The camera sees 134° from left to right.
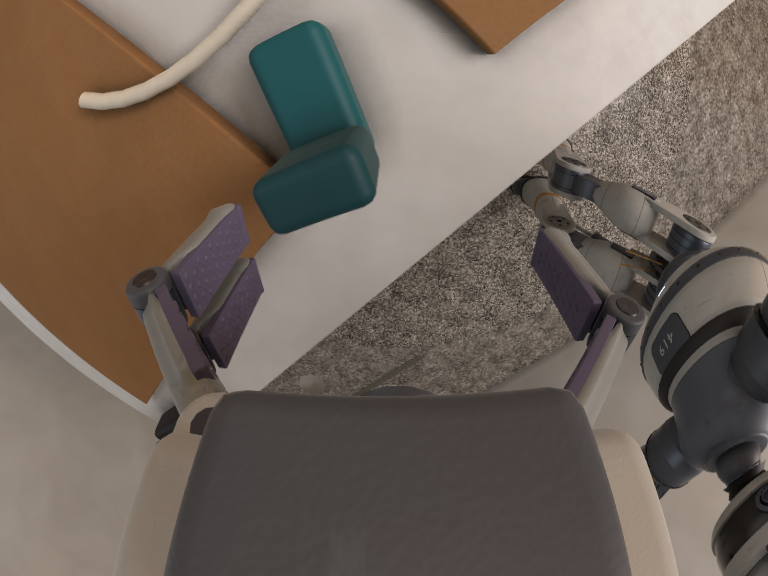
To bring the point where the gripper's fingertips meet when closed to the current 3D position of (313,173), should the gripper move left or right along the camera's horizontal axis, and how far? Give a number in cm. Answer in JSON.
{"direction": "left", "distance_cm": 5.2}

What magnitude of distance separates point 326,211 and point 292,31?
18.0 centimetres

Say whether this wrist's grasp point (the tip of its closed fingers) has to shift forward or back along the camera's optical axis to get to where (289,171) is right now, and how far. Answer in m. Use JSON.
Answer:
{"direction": "forward", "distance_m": 0.083}

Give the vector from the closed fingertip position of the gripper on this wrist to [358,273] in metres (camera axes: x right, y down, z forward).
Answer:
(-0.040, -0.003, 0.328)

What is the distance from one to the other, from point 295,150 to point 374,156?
74 millimetres

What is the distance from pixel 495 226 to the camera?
1214 millimetres

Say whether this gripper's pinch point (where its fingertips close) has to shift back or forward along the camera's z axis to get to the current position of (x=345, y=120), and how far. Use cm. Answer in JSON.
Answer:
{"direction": "forward", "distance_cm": 14.6}

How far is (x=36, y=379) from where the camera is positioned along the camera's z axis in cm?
111.8

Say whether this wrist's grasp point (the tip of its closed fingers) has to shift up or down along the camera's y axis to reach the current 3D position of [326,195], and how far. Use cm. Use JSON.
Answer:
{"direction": "up", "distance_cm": 4.7}

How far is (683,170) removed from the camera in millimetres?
965

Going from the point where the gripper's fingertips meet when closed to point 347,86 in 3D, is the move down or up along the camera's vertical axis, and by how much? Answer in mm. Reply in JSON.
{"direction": "up", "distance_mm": 171}

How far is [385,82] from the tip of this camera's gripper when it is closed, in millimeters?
265

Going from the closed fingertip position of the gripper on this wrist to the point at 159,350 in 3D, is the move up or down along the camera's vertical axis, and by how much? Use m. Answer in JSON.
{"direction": "down", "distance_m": 0.032}

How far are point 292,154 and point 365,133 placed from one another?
0.07 m

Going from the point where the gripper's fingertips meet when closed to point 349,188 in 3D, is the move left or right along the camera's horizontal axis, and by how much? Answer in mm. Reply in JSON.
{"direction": "left", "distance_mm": 28}

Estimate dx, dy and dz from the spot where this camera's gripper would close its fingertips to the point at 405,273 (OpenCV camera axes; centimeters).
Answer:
(8.6, -4.3, 123.2)

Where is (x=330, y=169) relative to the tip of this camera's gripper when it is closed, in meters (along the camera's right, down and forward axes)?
(-0.040, -0.063, 0.078)

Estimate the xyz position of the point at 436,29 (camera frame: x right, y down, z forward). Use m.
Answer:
(0.054, -0.268, 0.263)

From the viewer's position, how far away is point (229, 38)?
233 millimetres

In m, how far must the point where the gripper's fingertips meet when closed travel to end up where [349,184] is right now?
0.10
